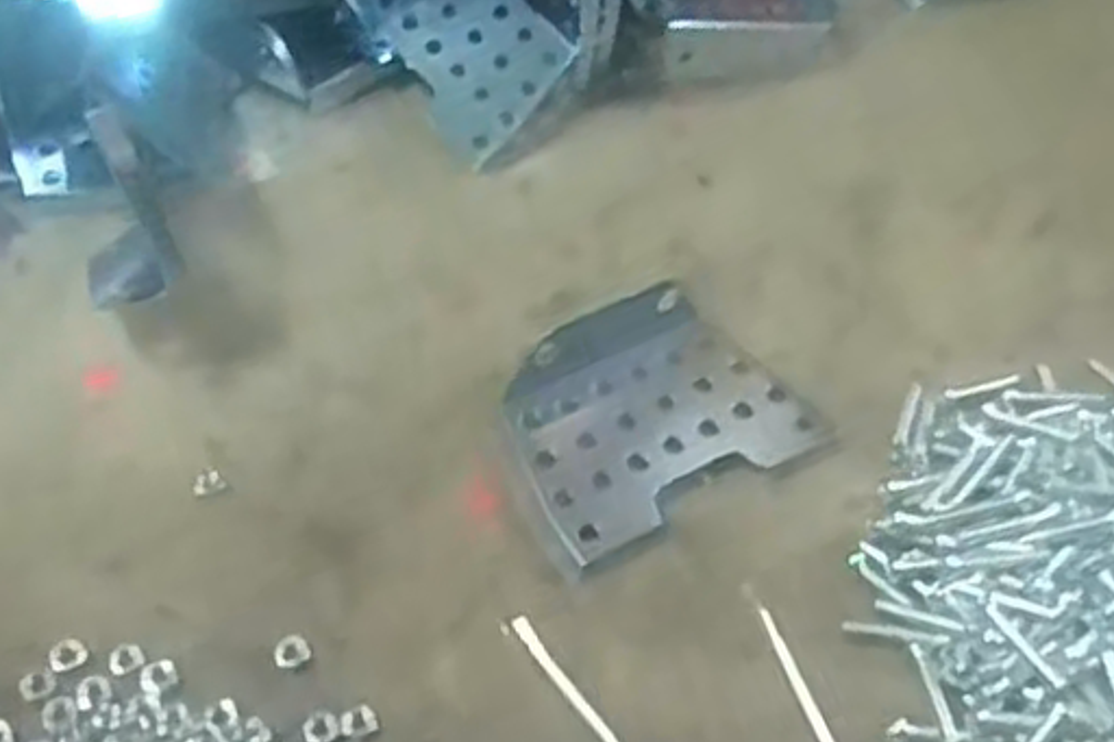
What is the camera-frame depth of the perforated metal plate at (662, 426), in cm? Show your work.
Opposite edges: (552, 556), (820, 415)
Actual size across the view ≈ 7.0 cm
Apparent size = √((820 − 552)² + (556 − 415)²) = 303 px
Focal length ≈ 1370 px
Distance from the camera = focal length × actual size / apparent size = 1370 × 7.0 / 303 = 31.7 cm
